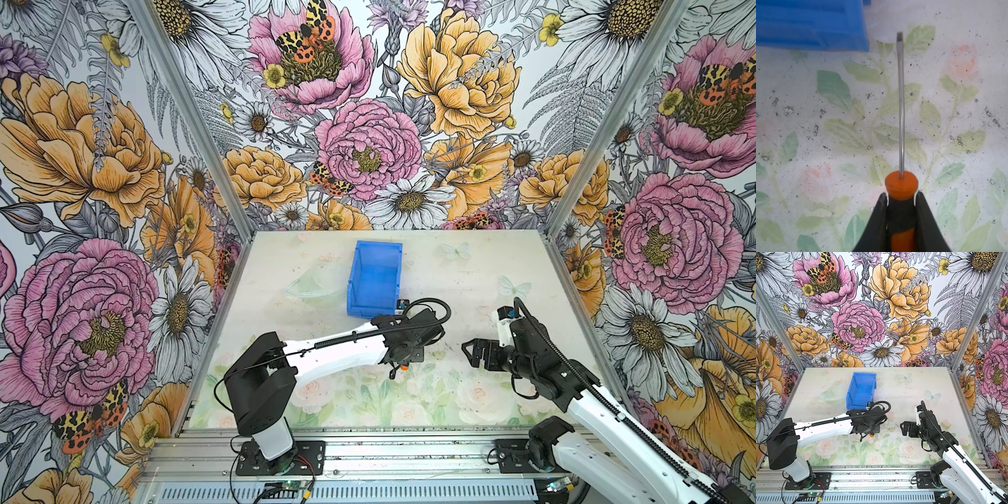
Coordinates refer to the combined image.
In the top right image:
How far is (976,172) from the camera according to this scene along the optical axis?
171mm

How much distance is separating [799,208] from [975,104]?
245mm

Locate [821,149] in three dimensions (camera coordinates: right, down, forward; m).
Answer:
(-0.069, 0.025, 0.178)

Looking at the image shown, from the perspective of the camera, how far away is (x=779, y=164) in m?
0.18

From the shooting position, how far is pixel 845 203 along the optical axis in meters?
0.18

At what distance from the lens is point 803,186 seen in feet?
0.59

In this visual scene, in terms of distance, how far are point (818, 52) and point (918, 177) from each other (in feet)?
0.60

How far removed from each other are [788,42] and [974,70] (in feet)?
0.69

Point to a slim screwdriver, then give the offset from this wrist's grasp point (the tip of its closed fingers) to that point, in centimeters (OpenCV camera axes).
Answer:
(901, 183), offset (-0.2, -1.8, -1.5)

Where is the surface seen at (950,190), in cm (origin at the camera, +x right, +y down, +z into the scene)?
(8.9, 7.8, 17.4)

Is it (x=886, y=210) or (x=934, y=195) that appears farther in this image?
(x=934, y=195)

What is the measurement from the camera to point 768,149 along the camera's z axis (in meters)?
0.18

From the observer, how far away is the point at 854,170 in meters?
0.18

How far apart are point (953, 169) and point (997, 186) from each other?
6.7 centimetres

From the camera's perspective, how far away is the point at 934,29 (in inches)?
6.52

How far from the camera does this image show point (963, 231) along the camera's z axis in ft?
0.58

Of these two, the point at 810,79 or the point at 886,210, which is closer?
the point at 886,210
